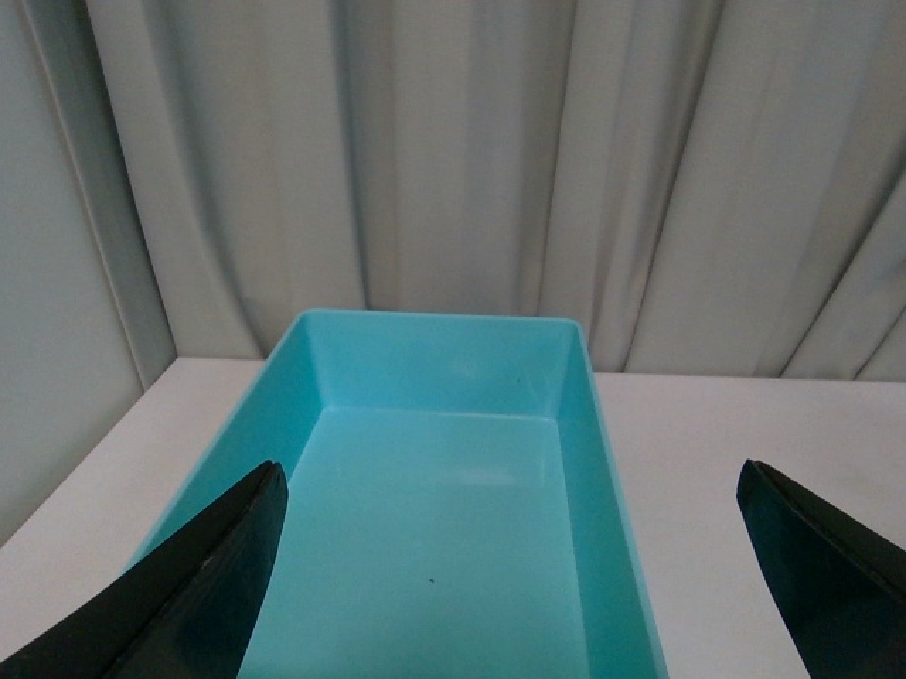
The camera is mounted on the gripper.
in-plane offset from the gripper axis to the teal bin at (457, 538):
0.5 cm to the left / 24.9 cm down
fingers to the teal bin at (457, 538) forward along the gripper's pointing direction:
20.3 cm
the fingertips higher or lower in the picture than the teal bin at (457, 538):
higher
